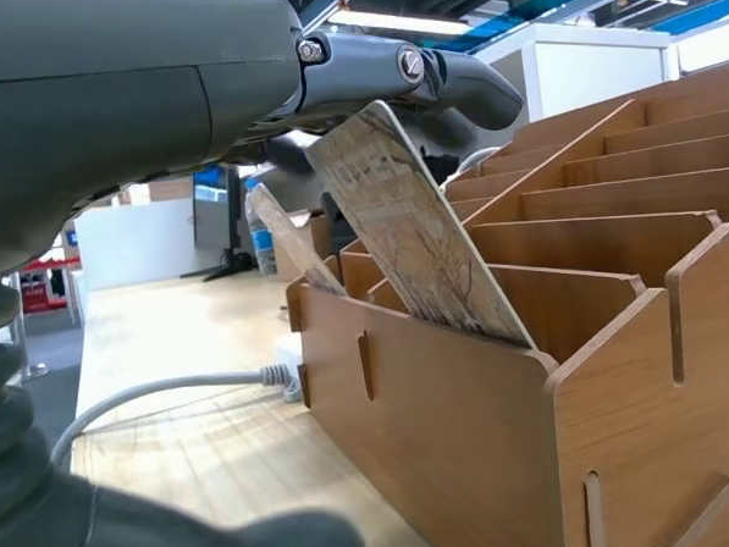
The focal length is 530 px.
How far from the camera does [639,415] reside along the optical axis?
101 mm

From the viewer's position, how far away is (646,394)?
0.101 meters

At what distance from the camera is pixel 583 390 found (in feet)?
0.310

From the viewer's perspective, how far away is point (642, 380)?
10.0 centimetres

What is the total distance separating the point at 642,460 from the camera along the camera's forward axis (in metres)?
0.103

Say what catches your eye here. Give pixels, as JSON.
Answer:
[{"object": "worn pale key card", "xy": [412, 227]}]

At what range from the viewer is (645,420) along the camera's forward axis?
0.333 feet

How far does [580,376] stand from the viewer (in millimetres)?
94
